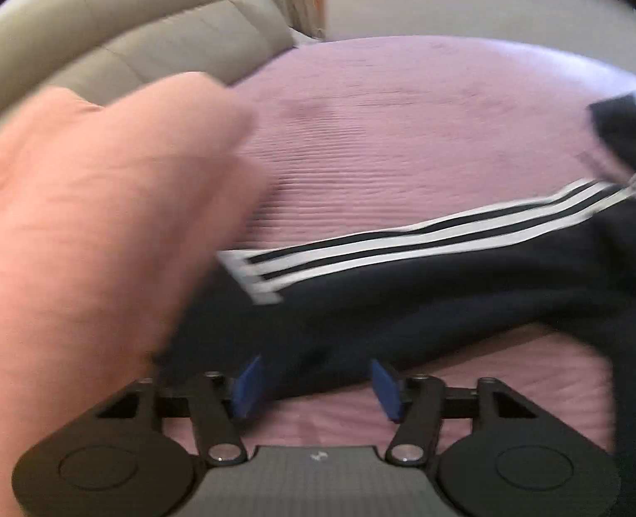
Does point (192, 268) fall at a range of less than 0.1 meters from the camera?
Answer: nope
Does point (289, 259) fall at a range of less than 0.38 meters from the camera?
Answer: yep
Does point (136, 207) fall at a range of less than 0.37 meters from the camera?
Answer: yep
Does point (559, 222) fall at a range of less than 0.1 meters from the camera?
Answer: nope
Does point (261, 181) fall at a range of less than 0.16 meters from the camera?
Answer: nope
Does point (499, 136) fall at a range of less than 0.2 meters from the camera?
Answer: nope
